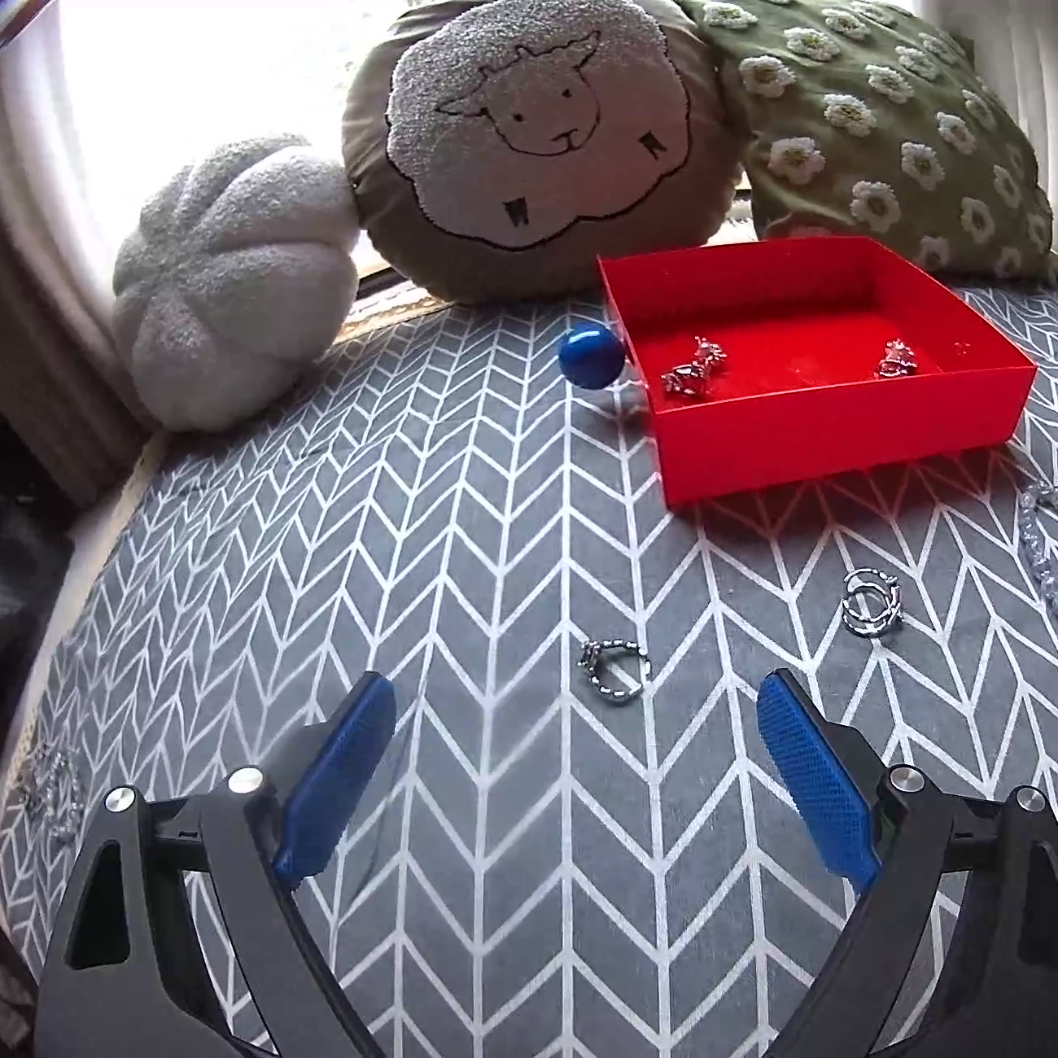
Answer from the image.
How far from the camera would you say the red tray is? Around 29.1 centimetres.
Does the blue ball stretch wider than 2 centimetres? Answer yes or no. yes
